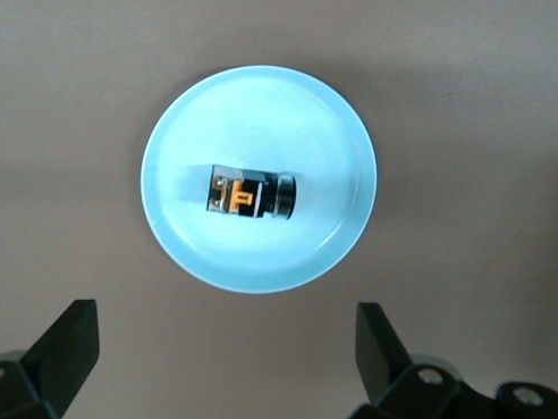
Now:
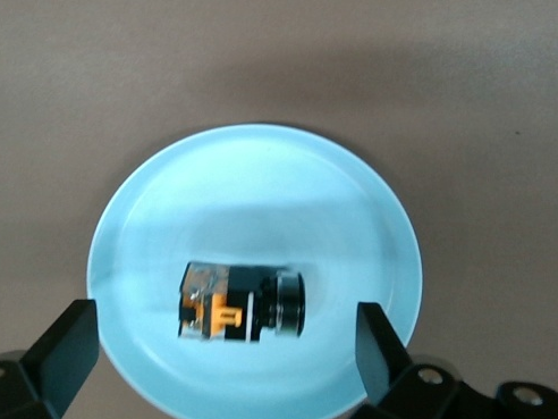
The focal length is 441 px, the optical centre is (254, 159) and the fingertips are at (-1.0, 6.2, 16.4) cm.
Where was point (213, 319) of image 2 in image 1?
[232, 199]
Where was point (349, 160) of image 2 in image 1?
[335, 100]
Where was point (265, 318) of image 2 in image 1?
[268, 202]
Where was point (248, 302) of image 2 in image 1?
[257, 189]
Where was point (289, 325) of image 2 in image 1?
[283, 210]
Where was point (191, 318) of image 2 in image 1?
[216, 198]
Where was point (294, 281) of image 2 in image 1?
[289, 181]
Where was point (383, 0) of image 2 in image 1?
out of view
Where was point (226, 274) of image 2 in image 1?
[240, 173]
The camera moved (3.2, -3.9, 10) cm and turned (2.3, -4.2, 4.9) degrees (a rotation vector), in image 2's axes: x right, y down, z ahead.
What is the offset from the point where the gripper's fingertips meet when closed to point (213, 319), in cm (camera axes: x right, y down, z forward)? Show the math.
Same point in image 1: (232, 199)
Lens distortion: small
Without the rotation = (232, 199) rotated by (-2.3, 4.2, -4.9) degrees = (269, 217)
Shift in y = 217 - 319 = -102 px
Pixels from centre = 217 - 159 = 58 px
Depth = (focal length · move down - pixels from centre · move ahead) / shift = (441 · (-3.9) - 58 · 10) / (-102) = (-1719.9 - 580) / (-102) = -2299.9 / (-102) = 22.5 cm
Right of the camera = (x - centre x) · depth / focal length = (213 - 254) · 22.5 / 441 = -2.1 cm
Down from the camera = (y - centre y) · depth / focal length = (319 - 159) · 22.5 / 441 = 8.2 cm
From the fingertips = (right, down, depth) - fingertips = (-2.1, 8.2, 22.5) - (-1.0, 6.2, 16.4) = (-1.1, 2.0, 6.1) cm
Would closing now pinch that exact spot? no
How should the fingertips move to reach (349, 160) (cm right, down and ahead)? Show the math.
Same point in image 1: (335, 100)
Lens distortion: small
Without the rotation = (335, 100) rotated by (-2.3, 4.2, -4.9) degrees = (364, 109)
Shift in y = 109 - 160 = -51 px
Pixels from centre = 109 - 159 = -50 px
Depth = (focal length · move down - pixels from centre · move ahead) / shift = (441 · (-3.9) - (-50) · 10) / (-51) = (-1719.9 - (-500)) / (-51) = -1219.9 / (-51) = 23.9 cm
Right of the camera = (x - centre x) · depth / focal length = (349 - 254) · 23.9 / 441 = 5.1 cm
Down from the camera = (y - centre y) · depth / focal length = (160 - 159) · 23.9 / 441 = 0.1 cm
From the fingertips = (right, down, depth) - fingertips = (5.1, 0.1, 23.9) - (-1.0, 6.2, 16.4) = (6.1, -6.1, 7.5) cm
Would closing now pinch that exact spot? no
